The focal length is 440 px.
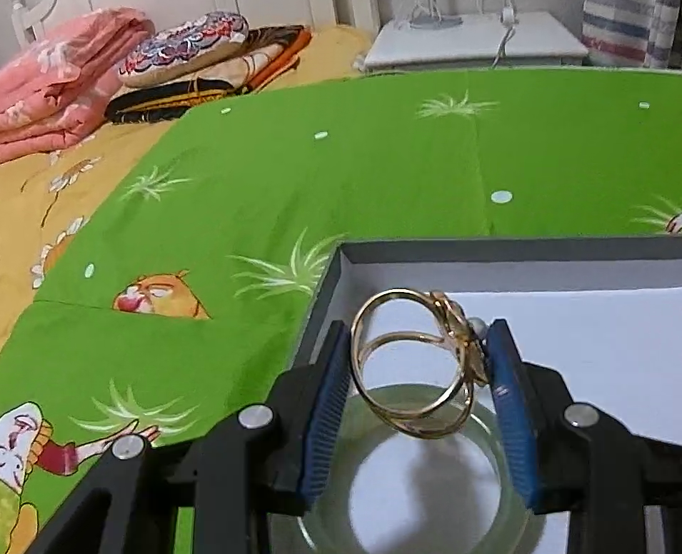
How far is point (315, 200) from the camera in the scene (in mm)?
274

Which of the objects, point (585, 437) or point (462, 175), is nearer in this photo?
point (585, 437)

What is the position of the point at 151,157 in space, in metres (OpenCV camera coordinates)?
(-0.187, -0.108, 0.386)

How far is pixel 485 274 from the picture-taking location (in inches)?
7.20

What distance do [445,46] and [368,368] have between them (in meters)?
0.966

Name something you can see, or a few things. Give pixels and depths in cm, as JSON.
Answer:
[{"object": "little flower charm", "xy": [413, 363], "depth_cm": 17.5}, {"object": "white floor", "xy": [635, 327], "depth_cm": 15.5}]

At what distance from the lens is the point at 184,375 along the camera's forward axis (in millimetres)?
198

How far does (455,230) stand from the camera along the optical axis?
22.6 centimetres

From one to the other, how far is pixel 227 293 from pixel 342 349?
0.136 meters

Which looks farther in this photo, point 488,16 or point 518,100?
point 488,16

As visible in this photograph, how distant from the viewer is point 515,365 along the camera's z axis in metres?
0.091

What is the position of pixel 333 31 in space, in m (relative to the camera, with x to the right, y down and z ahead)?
(-0.044, -0.685, 1.110)

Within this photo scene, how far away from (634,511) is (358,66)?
1.046 metres

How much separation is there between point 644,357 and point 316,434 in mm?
139

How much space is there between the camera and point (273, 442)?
0.078 meters

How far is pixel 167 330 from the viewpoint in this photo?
0.723 ft

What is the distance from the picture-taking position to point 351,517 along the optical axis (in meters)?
0.137

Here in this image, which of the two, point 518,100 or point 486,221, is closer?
point 486,221
